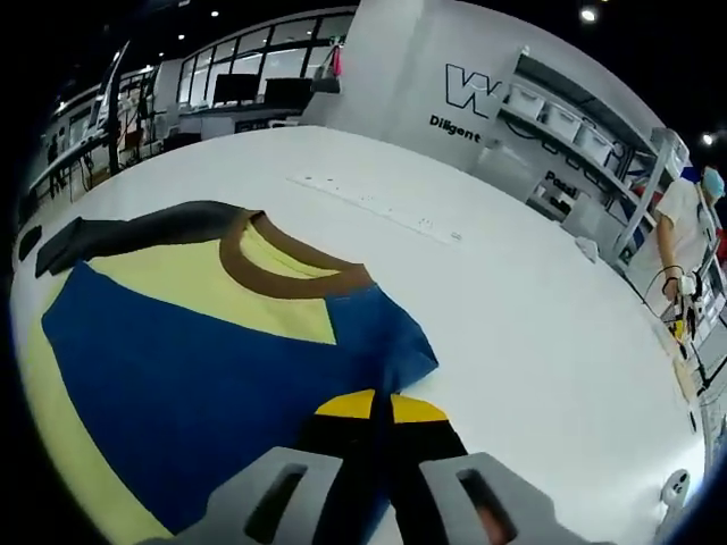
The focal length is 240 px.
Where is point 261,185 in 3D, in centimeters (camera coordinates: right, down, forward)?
(-15.9, -13.6, 28.2)

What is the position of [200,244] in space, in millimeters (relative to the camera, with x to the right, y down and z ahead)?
(-154, -35, 165)

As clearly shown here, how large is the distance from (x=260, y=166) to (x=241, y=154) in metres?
0.103

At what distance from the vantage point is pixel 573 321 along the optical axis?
9.18 inches

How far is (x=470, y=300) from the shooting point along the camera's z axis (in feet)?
0.679

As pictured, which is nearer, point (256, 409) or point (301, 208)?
point (256, 409)

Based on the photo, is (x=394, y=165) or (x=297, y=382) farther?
(x=394, y=165)

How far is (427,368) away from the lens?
0.132m

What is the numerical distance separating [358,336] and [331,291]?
0.040m

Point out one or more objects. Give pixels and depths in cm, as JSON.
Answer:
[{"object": "white table", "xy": [534, 329], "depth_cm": 19.9}]

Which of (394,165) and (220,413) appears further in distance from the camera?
(394,165)

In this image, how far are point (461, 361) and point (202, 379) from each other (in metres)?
0.162

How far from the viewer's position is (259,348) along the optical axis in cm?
12.1

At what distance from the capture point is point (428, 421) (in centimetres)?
7.9

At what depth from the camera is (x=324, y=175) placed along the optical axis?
35.5 cm

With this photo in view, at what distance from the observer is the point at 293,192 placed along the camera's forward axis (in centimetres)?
28.3

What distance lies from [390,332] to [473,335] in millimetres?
72

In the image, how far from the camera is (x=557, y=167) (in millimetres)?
1685
